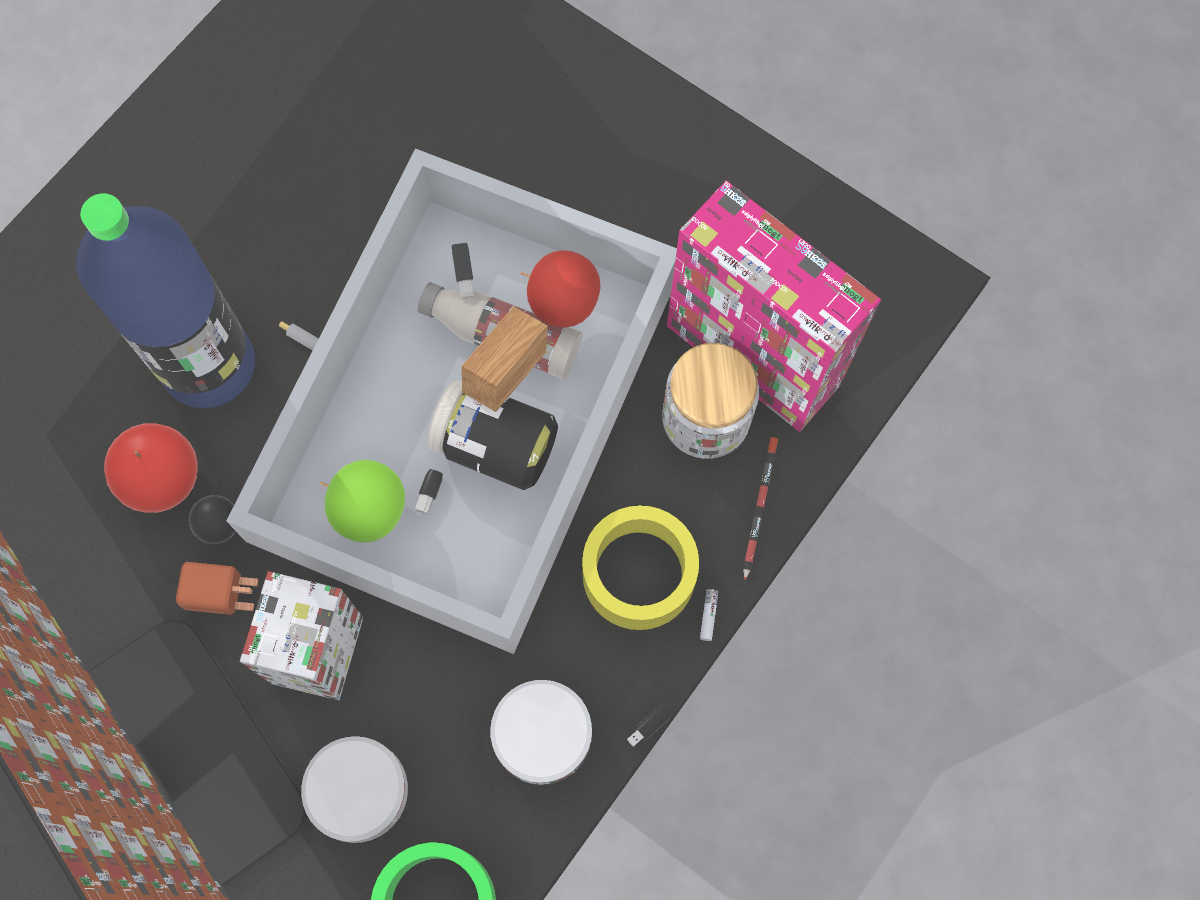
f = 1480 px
Depth reading at the point at (168, 776)?
A: 2 ft
B: 1 ft
C: 3 ft
D: 4 ft
=> D
Give the depth of the can at (354, 789) relative to the camera.
A: 3 ft
B: 4 ft
=> B
What's the spatial distance between the bottle at (163, 301) and the jar at (493, 437)? (in feet) Roughly is fine.
=> 1 ft
Report the depth value at the battery at (709, 615).
A: 4 ft
B: 7 ft
=> A
